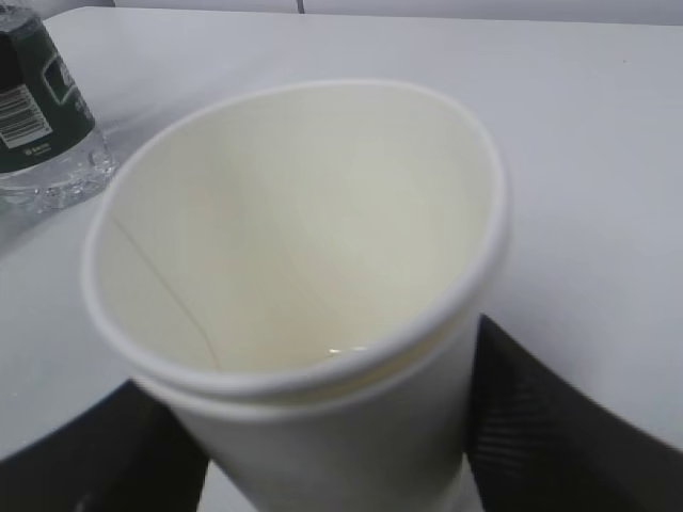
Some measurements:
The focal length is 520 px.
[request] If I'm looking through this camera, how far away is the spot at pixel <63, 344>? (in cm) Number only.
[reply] 19
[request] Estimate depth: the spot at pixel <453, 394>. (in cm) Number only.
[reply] 9
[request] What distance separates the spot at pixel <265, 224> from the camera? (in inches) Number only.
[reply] 5
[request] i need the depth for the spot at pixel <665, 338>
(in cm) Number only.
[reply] 14
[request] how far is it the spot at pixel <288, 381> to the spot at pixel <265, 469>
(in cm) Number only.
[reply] 3
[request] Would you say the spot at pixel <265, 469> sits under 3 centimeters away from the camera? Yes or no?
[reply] no
